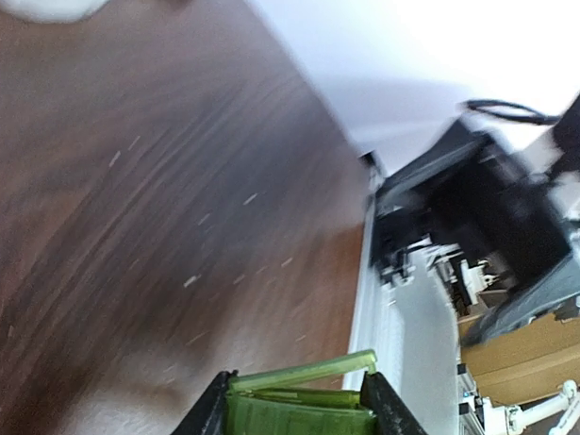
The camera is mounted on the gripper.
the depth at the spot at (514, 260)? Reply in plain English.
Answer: Seen from the camera, the spot at (514, 260) lies at a depth of 6.2 in.
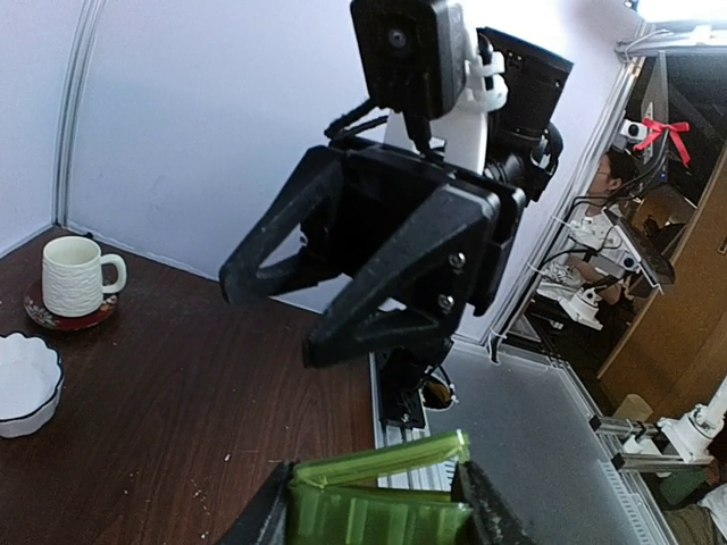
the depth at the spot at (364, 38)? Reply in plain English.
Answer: Seen from the camera, the spot at (364, 38) lies at a depth of 4.7 in.
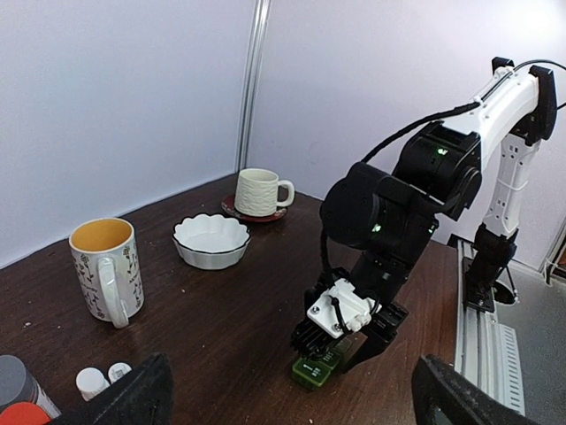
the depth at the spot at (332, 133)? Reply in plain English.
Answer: Seen from the camera, the spot at (332, 133) lies at a depth of 32.7 in.
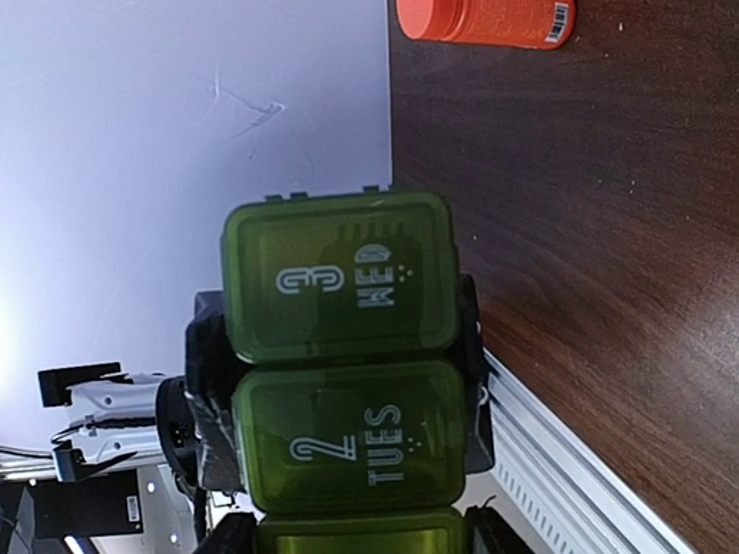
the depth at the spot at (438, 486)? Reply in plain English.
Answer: Seen from the camera, the spot at (438, 486) lies at a depth of 3.3 in.
